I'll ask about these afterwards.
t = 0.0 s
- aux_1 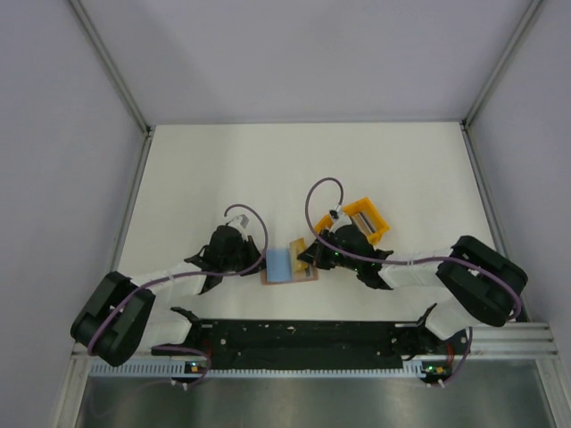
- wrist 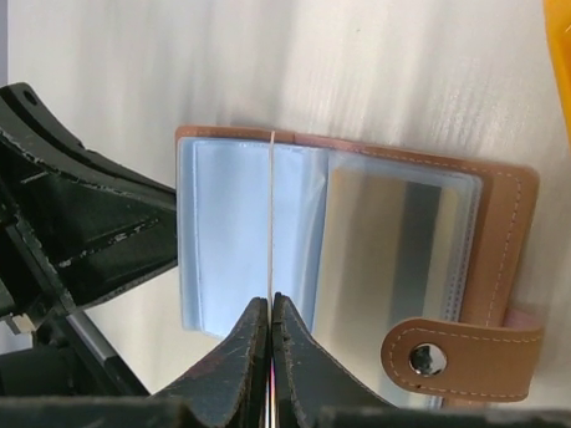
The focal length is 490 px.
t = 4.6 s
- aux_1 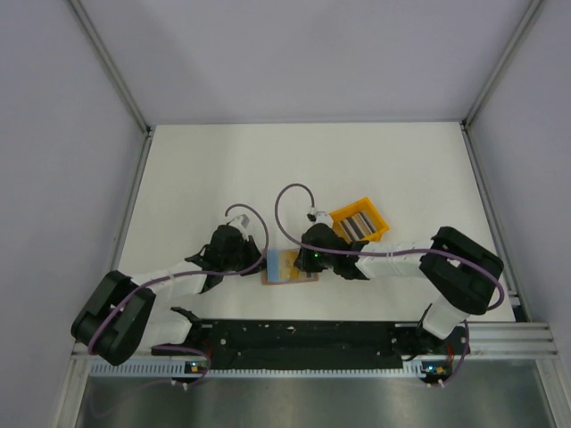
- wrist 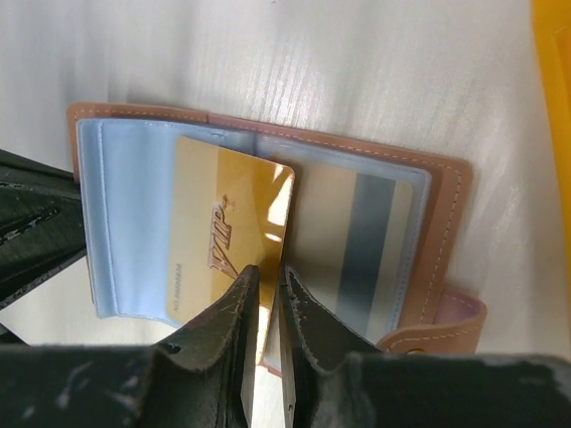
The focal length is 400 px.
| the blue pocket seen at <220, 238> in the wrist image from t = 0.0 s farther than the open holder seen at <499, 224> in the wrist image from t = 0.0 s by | 7.5 cm |
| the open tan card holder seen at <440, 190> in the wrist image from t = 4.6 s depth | 12.2 cm |
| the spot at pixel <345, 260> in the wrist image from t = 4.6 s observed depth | 13.9 cm |
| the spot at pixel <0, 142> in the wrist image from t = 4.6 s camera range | 23.9 cm |
